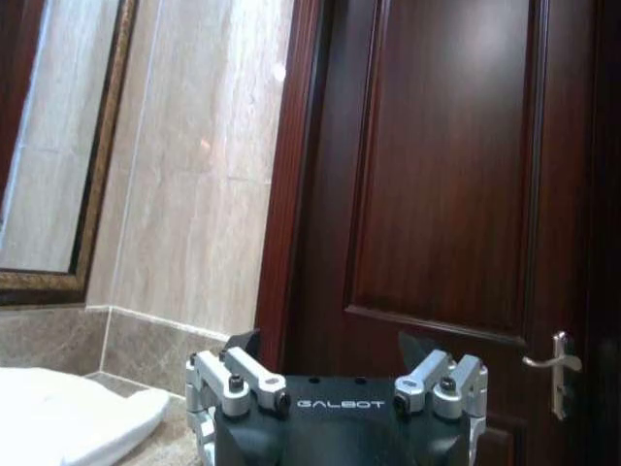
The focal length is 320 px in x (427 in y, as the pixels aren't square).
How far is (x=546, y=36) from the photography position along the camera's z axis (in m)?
0.811

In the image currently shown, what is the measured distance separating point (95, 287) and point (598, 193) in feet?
3.977

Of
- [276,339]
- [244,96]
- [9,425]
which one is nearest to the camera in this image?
[9,425]

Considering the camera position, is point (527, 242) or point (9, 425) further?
point (527, 242)

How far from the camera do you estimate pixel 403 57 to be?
0.866m

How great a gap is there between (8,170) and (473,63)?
130.6cm

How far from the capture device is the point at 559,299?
745 millimetres

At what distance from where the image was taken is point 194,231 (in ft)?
2.637

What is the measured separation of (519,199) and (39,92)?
1355 mm

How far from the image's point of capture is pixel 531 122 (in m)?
0.796

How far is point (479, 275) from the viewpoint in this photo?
781 millimetres

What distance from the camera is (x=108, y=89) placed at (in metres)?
0.722

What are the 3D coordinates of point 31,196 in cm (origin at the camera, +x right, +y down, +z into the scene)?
(-79.3, -8.4, 87.4)

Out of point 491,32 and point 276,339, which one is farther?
point 491,32

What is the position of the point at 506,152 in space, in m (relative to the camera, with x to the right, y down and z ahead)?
(0.488, -0.160, 0.799)

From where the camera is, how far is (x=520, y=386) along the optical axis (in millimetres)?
740

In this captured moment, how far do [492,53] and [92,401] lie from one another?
1065mm

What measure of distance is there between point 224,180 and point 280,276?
0.248 meters

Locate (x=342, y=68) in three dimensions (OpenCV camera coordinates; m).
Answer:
(0.075, -0.357, 0.891)

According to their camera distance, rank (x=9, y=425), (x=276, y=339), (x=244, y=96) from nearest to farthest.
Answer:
(x=9, y=425) < (x=276, y=339) < (x=244, y=96)

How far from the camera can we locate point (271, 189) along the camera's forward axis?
29.72 inches

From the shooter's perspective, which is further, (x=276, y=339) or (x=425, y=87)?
(x=425, y=87)

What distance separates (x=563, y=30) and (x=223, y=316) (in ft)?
3.335
